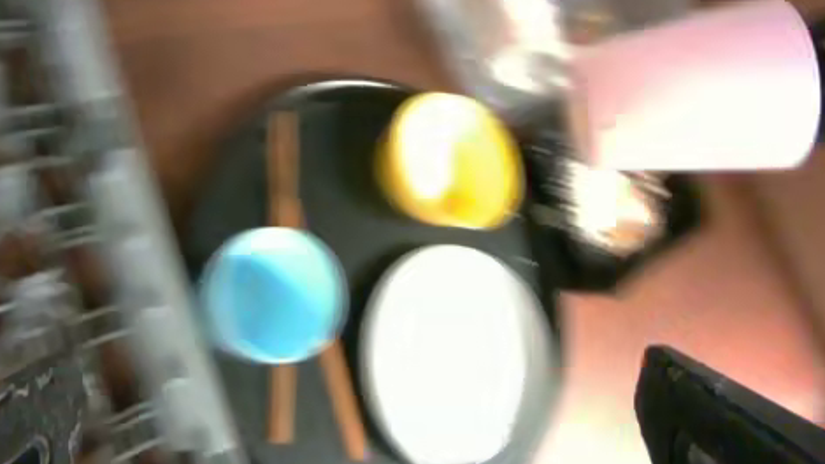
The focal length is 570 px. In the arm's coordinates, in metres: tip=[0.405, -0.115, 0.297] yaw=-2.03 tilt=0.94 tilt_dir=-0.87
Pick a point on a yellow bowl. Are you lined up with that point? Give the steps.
Yellow bowl: pixel (451, 169)
Going straight down, the gripper lands at: (116, 393)
Offset right in the image ≈ 0.264 m
Offset up in the image ≈ 0.201 m
Image right, in the arm's axes = (cos(yaw), sin(yaw)) = (cos(-2.03), sin(-2.03)) = (-0.443, -0.896)
Image up, in the arm's axes = (-sin(yaw), cos(yaw)) = (0.896, -0.443)
Move = offset right * image right + offset up * image up = 0.264 * (-0.443, -0.896) + 0.201 * (0.896, -0.443) = (0.063, -0.326) m
Goal = tip + move = (0.405, -0.115) + (0.063, -0.326) = (0.468, -0.441) m
Length of the move = sqrt(0.063^2 + (-0.326)^2) = 0.332 m
Lined up (within 0.02 m)? 0.332 >= 0.02, so no
